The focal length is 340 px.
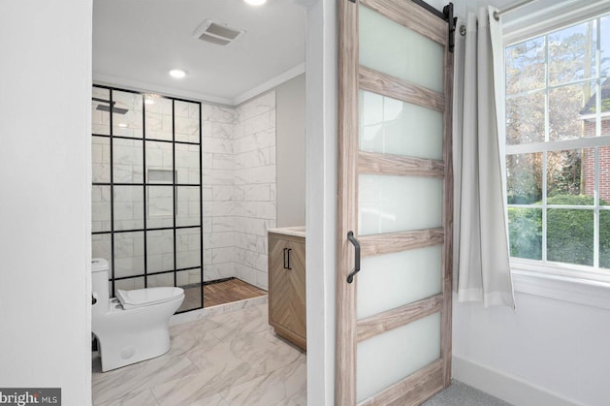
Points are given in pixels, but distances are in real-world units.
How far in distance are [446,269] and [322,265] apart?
994mm

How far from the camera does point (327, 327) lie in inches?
63.7

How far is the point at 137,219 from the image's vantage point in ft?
9.98

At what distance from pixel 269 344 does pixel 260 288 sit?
148 cm

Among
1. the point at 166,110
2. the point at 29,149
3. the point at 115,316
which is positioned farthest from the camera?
the point at 166,110

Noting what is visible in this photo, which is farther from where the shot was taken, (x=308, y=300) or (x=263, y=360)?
(x=263, y=360)

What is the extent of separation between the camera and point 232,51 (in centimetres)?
320

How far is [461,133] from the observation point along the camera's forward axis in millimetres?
2123

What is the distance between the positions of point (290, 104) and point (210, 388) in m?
2.77

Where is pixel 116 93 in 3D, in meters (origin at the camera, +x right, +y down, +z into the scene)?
(-1.62, -0.94, 2.93)

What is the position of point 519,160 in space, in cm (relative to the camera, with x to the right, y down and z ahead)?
(131, -26, 208)

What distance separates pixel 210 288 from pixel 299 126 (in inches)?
92.1

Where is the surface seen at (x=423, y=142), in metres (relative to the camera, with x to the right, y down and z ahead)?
(0.70, -0.36, 2.02)

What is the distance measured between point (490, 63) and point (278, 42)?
1.78 metres

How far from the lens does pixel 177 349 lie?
2.72 m

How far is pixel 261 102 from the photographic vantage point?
4.21 meters

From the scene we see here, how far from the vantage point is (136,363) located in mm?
2496

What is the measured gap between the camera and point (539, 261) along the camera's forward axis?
201 cm

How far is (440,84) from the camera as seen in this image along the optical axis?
2.13 metres

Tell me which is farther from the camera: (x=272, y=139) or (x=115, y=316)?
(x=272, y=139)

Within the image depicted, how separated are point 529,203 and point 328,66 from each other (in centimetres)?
145

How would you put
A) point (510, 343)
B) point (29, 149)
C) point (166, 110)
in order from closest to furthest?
point (29, 149) → point (510, 343) → point (166, 110)

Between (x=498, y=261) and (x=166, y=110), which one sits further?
(x=166, y=110)
